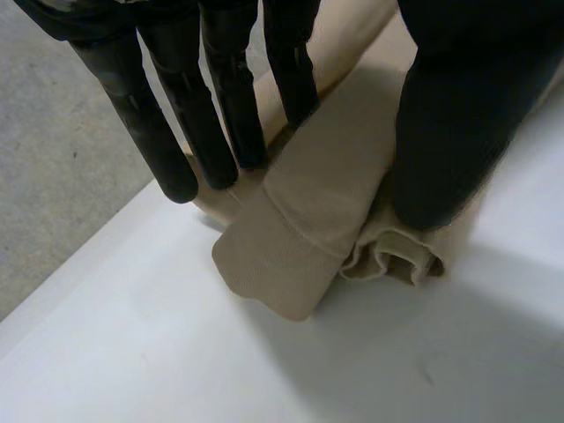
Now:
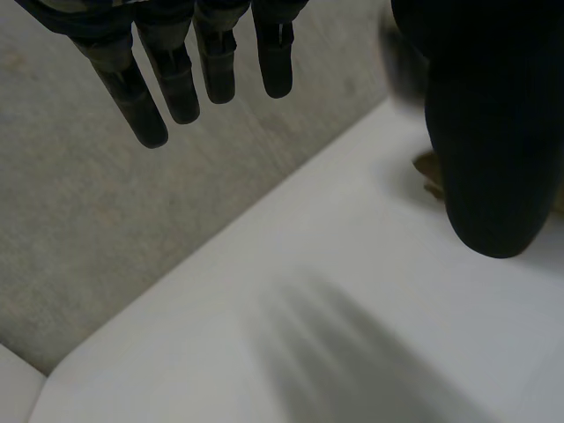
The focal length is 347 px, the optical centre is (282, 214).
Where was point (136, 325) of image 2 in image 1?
[42, 311]
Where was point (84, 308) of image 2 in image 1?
out of view
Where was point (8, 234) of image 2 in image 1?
out of view
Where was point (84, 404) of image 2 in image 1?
out of view
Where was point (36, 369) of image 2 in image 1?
out of view
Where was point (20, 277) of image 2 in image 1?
out of view
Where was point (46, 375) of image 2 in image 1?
out of view
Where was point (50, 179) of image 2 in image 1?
out of view
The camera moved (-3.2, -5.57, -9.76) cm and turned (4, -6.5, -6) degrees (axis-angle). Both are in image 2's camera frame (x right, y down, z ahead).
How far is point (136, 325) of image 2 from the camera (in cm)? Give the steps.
In image 1: (42, 311)
Lens distortion: small
Corrected for the turn = (42, 311) rotated by (-4, 6.5, 6) degrees = (83, 307)
Parallax in x = 83 - 136 = -53 px
Pixels from centre = 83 - 282 = -199 px
Depth = (focal length × move right - pixels from centre × move ahead) / parallax = (347 × (-3.2) - (-199) × (-9.76)) / (-53) = (-1110.4 - 1942.24) / (-53) = -3052.64 / (-53) = 57.6 cm
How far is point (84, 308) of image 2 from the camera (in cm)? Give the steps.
In image 1: out of view, so can't triangulate
Depth by eye ≈ 61.0 cm
